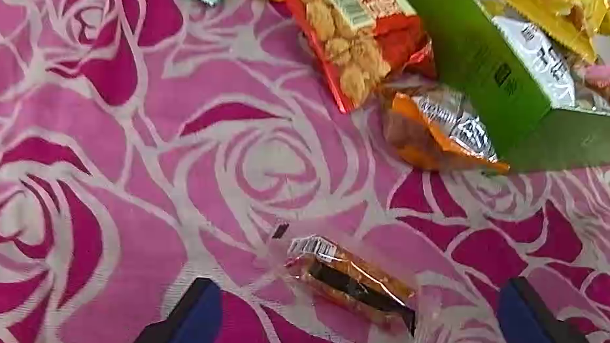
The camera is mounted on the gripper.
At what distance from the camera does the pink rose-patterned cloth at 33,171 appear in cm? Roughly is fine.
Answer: 14
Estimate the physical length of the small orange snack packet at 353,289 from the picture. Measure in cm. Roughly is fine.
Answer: 6
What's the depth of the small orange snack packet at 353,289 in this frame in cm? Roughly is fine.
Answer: 15
